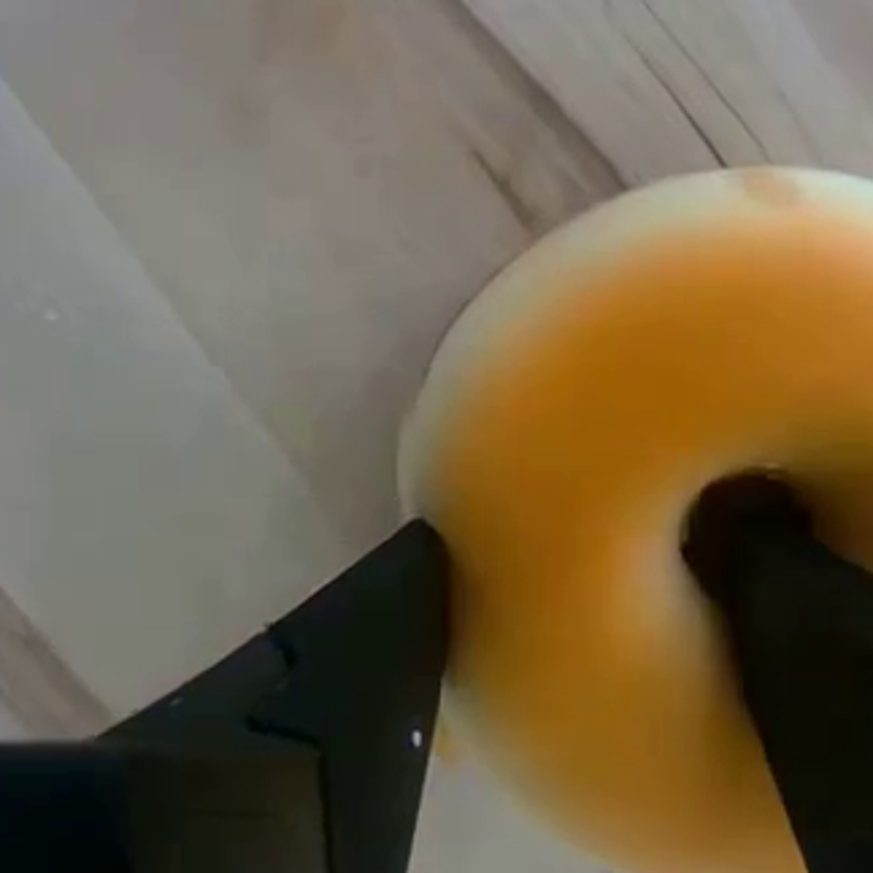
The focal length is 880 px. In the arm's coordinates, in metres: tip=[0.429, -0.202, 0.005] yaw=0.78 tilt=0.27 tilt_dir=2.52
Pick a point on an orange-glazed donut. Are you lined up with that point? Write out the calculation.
Orange-glazed donut: pixel (798, 479)
Where the gripper would land: (605, 564)
Error right in the image ≈ 0.020 m
Error up in the image ≈ 0.013 m
Image right, in the arm's axes = (cos(yaw), sin(yaw)) = (cos(0.78), sin(0.78)) = (0.711, 0.703)
Image up, in the arm's axes = (-sin(yaw), cos(yaw)) = (-0.703, 0.711)
Move = error right * image right + error up * image up = 0.020 * (0.711, 0.703) + 0.013 * (-0.703, 0.711) = (0.005, 0.023) m
Goal = tip + move = (0.429, -0.202) + (0.005, 0.023) = (0.434, -0.179) m
Distance to move = sqrt(0.005^2 + 0.023^2) = 0.024 m
Lined up (within 0.02 m)? 0.024 >= 0.02, so no
